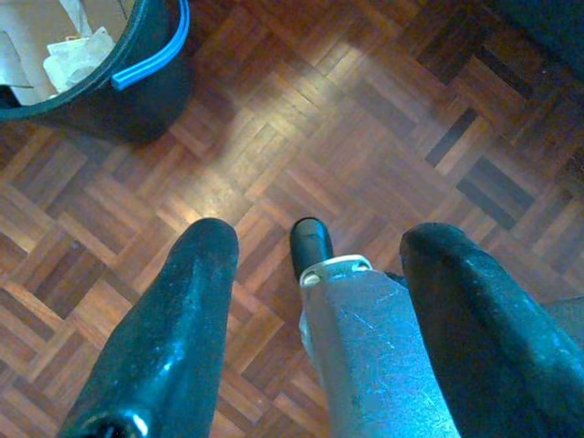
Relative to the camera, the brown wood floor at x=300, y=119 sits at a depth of 644 millimeters.
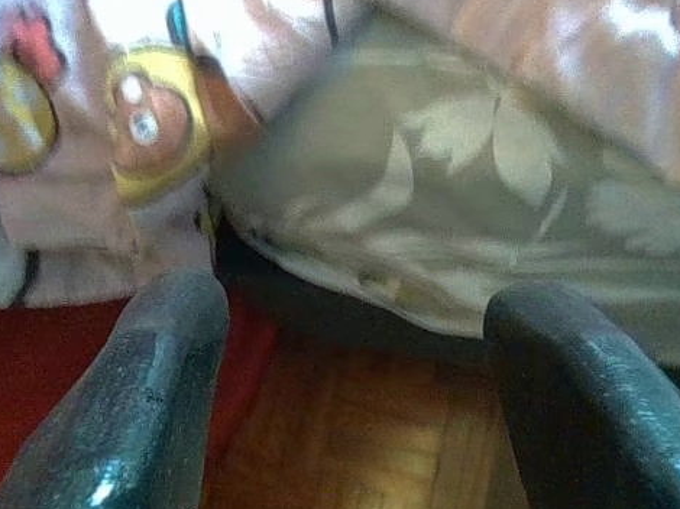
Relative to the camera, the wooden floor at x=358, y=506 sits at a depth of 618 millimeters.
